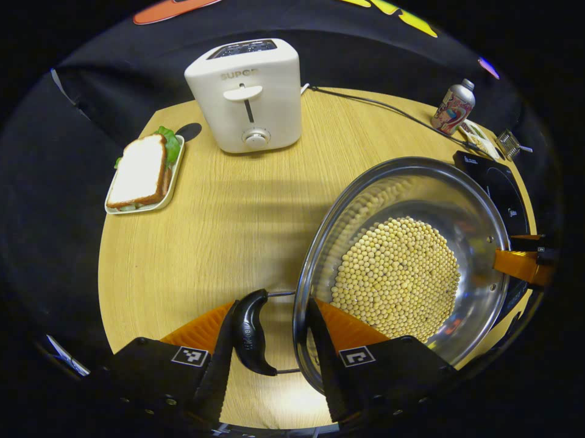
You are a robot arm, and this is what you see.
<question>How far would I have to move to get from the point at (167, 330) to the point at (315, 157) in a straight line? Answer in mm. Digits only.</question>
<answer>326</answer>
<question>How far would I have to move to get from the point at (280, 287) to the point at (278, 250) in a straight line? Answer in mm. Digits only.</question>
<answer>45</answer>
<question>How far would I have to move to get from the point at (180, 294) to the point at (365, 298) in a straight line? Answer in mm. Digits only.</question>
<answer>204</answer>
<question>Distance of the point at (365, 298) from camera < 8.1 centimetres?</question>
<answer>nope</answer>
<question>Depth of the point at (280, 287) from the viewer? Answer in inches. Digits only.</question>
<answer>7.6</answer>
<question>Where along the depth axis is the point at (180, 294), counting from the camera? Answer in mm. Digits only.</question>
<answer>184</answer>
